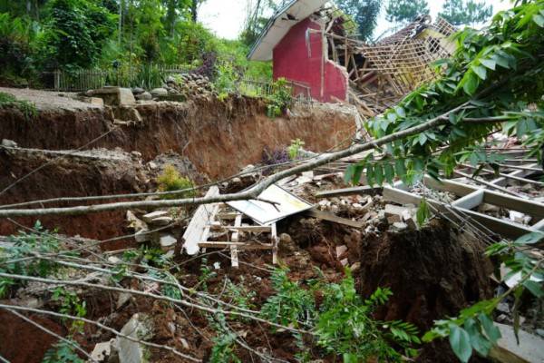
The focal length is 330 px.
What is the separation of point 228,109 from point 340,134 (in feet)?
15.6

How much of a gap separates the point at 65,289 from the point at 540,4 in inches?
141

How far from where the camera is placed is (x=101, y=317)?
3.17 m

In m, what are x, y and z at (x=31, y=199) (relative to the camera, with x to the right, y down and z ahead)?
(-3.40, 0.25, 4.70)

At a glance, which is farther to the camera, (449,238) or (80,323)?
(449,238)

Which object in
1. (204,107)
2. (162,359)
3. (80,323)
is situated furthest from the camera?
(204,107)

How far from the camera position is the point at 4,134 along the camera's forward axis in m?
4.81

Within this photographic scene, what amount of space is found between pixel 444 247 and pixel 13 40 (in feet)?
26.9

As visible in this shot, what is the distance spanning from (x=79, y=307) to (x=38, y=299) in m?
1.03

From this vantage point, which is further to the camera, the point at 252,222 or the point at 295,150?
the point at 295,150

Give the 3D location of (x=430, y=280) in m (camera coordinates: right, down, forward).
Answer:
(1.53, 0.96, 3.23)

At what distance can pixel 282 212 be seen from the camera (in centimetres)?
574

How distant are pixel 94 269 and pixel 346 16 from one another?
53.0ft

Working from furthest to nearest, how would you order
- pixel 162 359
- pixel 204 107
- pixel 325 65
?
pixel 325 65, pixel 204 107, pixel 162 359

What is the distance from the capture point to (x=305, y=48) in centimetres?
1346

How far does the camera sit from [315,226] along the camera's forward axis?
18.7 feet

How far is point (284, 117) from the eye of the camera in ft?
35.2

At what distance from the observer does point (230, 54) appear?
1480cm

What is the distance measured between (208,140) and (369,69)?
347 inches

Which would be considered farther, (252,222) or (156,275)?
(252,222)

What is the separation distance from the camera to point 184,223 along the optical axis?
5695 mm

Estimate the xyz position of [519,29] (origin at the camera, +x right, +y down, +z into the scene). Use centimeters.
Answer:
(144, -88, 194)

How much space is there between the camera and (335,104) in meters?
12.7
